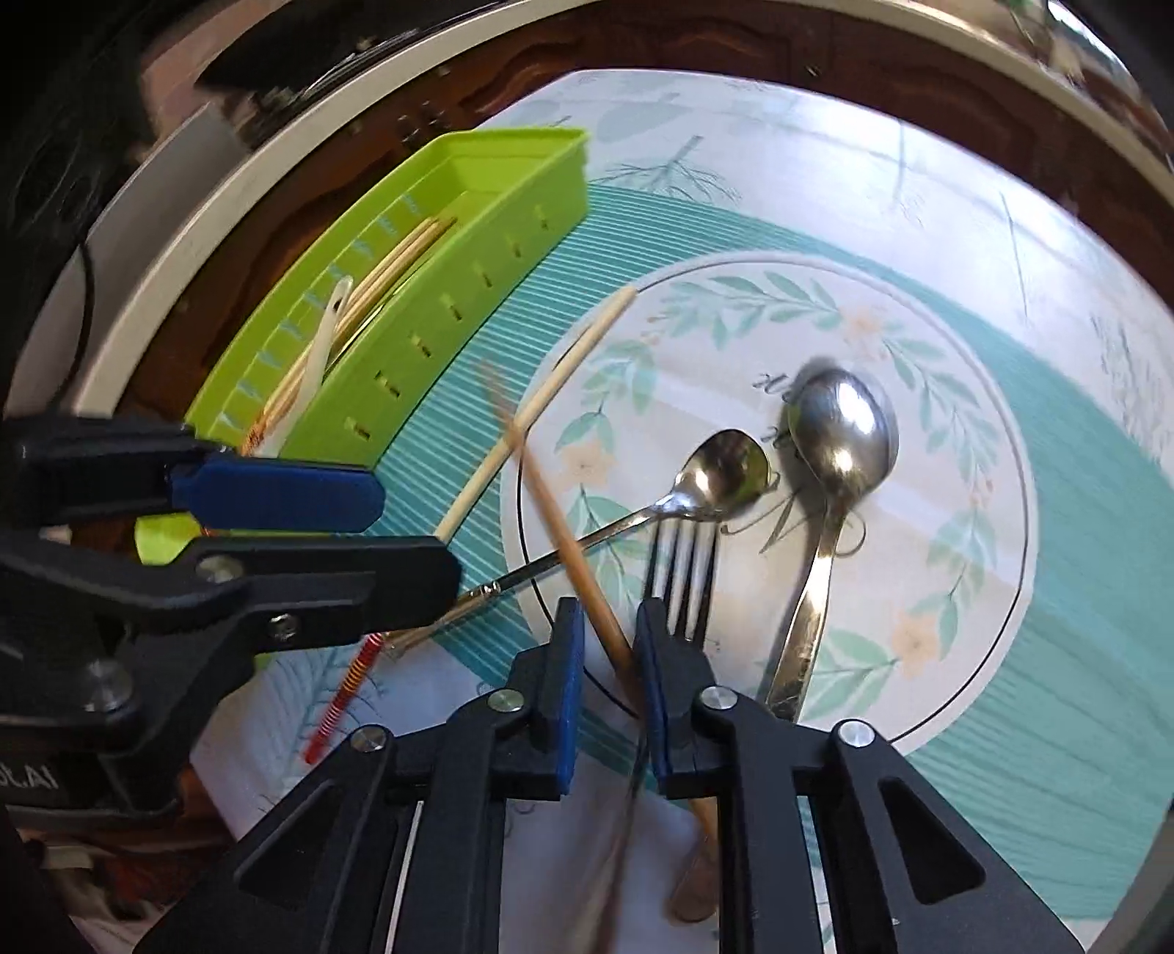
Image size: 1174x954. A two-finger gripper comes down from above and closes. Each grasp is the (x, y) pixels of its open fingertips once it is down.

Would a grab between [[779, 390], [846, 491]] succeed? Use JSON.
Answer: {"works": false, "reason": "misses"}

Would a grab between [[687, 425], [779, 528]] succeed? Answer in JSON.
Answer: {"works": true}

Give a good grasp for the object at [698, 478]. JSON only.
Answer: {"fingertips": [[696, 425], [754, 536]]}

